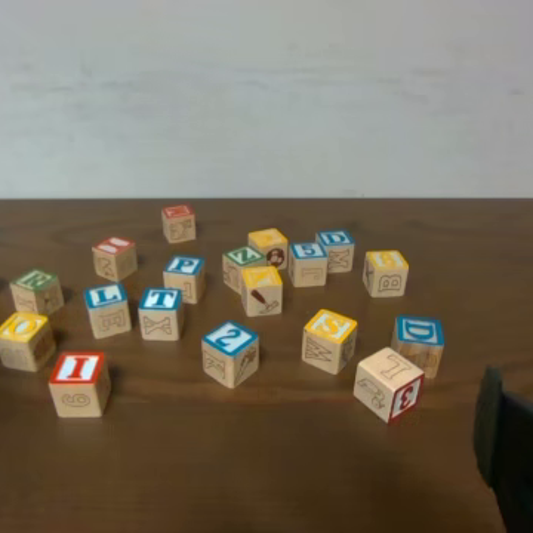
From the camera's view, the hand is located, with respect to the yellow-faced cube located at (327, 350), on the left.
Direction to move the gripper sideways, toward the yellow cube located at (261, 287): right.
